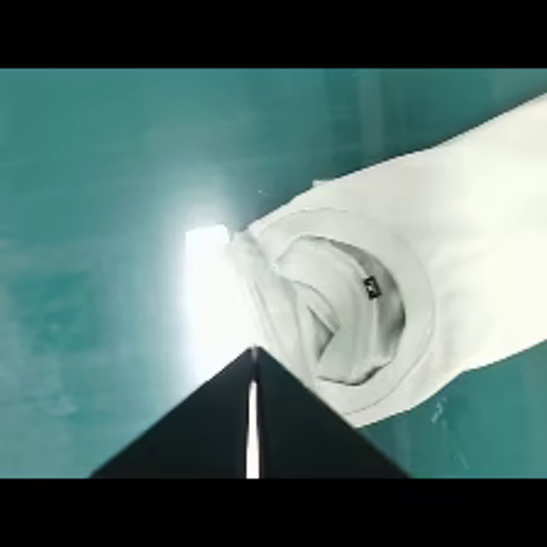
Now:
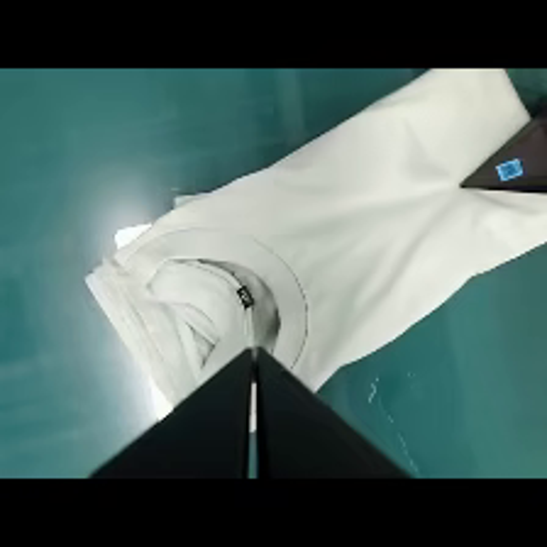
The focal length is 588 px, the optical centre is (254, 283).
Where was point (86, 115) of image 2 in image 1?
[180, 119]
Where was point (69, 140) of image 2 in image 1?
[163, 142]
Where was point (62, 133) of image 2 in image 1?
[156, 135]
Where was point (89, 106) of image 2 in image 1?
[183, 109]
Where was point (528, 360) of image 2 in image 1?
out of view
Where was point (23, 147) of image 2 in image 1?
[119, 148]
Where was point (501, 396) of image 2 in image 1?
out of view
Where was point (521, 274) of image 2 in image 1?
out of view
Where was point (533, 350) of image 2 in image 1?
out of view
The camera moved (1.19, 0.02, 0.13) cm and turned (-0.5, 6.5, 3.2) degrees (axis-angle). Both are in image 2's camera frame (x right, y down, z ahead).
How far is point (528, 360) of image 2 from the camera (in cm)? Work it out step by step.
In image 1: out of view, so can't triangulate
Estimated depth ~ 48.6 cm
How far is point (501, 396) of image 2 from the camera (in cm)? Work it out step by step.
In image 1: out of view, so can't triangulate
Estimated depth ~ 48.6 cm
